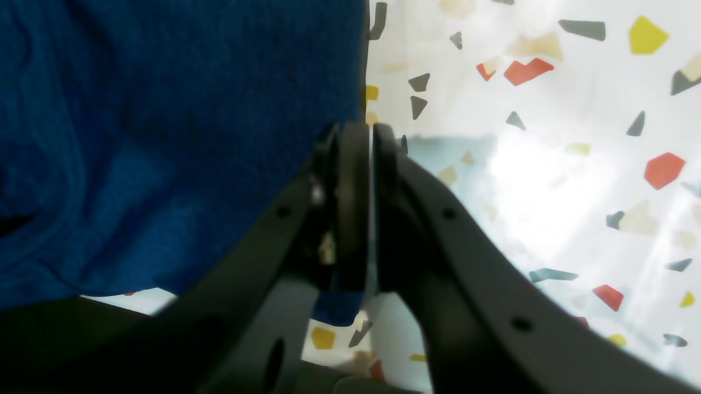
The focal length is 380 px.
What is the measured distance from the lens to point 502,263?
0.230 ft

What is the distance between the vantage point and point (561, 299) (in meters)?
0.173

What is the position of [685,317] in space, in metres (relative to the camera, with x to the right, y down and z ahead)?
(0.144, 0.052, 0.160)

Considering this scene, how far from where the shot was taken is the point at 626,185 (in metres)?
0.149

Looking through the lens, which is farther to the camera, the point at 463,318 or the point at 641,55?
the point at 641,55

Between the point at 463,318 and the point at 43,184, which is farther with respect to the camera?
the point at 43,184

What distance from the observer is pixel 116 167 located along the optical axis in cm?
17.9

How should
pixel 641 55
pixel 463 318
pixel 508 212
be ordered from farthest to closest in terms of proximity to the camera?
1. pixel 508 212
2. pixel 641 55
3. pixel 463 318

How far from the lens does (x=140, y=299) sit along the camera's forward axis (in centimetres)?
22.6

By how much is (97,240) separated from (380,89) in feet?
0.508

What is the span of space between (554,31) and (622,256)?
0.321 ft

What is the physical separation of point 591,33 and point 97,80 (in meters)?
0.201

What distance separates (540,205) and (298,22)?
124 millimetres

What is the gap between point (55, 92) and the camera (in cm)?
17.1

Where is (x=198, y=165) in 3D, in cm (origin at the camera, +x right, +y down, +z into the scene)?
(-6.7, -1.4, 17.2)

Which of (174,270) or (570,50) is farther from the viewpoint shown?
(174,270)

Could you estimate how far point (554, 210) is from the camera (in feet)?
0.525

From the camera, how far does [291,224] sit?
82mm

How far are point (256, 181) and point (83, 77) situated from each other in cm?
8.8

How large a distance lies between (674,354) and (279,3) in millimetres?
225

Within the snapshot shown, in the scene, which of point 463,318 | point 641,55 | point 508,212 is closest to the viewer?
point 463,318

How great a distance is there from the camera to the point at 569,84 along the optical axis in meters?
0.142

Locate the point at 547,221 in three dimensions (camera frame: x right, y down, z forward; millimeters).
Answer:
(85, 10, 162)
